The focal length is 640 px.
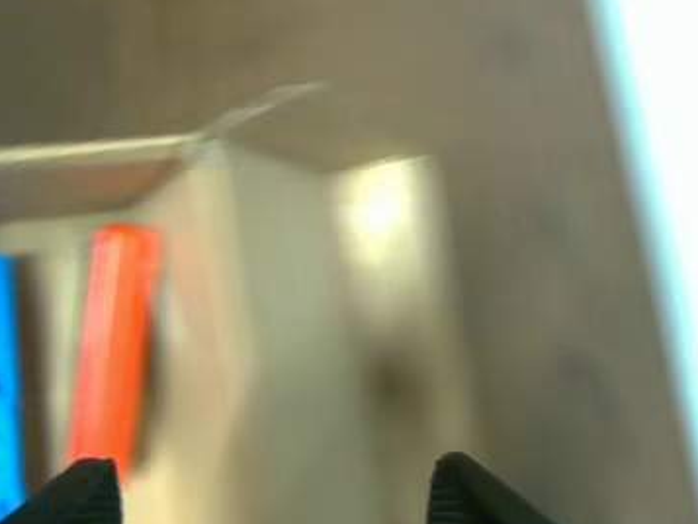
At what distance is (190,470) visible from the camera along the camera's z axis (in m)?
0.252

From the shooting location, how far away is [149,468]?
0.271 m

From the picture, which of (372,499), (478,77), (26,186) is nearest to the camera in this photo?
(26,186)

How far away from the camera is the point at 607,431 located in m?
0.420

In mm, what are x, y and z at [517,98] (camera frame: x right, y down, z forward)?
(102, -101, 410)

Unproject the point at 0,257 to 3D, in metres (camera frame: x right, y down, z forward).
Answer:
(-0.136, -0.002, 0.233)

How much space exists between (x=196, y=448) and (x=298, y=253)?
0.377ft

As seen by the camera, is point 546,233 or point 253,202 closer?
point 253,202

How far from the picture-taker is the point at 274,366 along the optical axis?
30.9 centimetres

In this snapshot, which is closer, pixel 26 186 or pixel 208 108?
pixel 26 186

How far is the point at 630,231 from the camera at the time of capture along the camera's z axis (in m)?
0.450

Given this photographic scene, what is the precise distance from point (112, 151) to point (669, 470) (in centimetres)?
42.3

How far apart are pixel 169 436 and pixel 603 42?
385 millimetres

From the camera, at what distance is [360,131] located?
13.72 inches

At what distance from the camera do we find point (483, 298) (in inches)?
14.97

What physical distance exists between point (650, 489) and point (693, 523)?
0.048 m

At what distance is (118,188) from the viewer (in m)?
0.225

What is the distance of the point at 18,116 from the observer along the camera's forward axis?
25.8cm

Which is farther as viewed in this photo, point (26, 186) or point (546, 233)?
point (546, 233)

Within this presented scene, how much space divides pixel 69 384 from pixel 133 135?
11.6 centimetres

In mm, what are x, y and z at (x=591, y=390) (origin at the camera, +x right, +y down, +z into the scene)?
(150, 80, 417)

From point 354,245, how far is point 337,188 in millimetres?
31

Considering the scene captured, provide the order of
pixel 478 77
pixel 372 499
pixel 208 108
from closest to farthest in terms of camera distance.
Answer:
pixel 208 108, pixel 372 499, pixel 478 77
